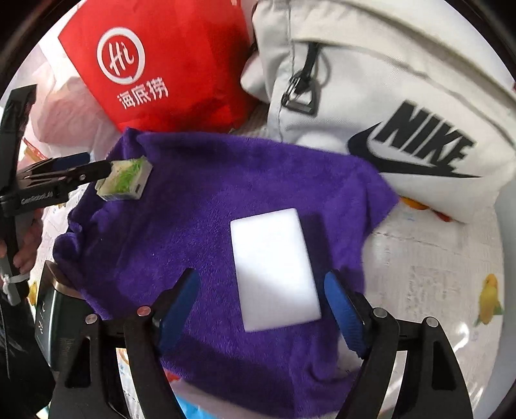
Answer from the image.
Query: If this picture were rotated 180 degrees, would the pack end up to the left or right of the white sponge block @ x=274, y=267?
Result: right
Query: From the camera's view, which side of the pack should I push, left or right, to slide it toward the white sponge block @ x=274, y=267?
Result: left
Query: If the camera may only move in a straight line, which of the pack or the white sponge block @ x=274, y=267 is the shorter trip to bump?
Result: the white sponge block
